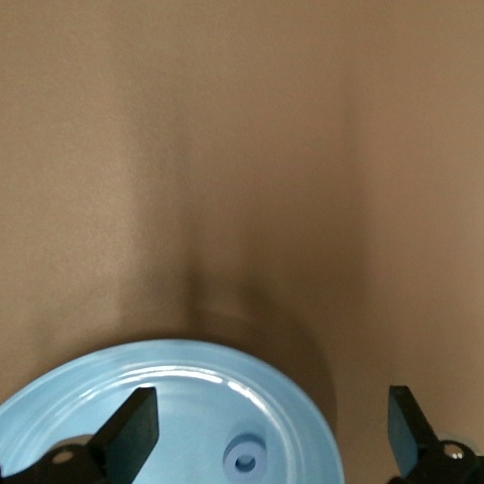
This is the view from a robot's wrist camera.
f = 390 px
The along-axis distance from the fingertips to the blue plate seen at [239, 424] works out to 55 millimetres.
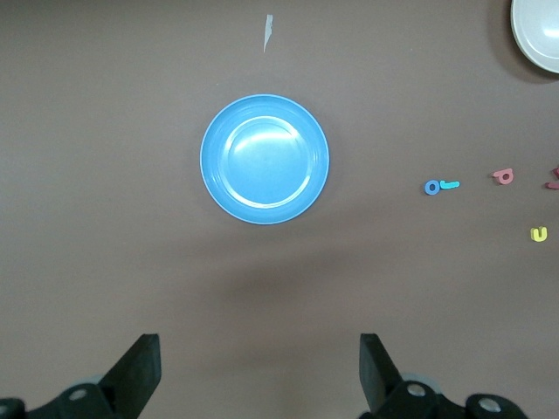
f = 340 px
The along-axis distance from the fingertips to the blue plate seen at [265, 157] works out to 384 millimetres.
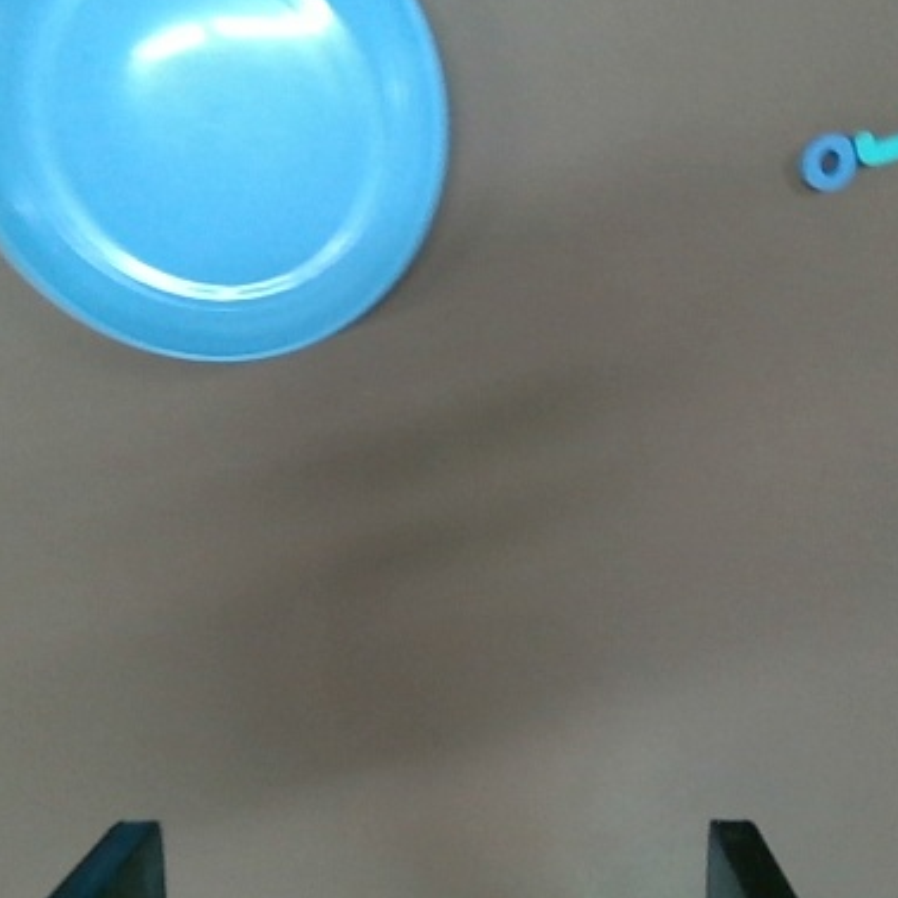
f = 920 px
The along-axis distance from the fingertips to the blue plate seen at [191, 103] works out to 238 millimetres.
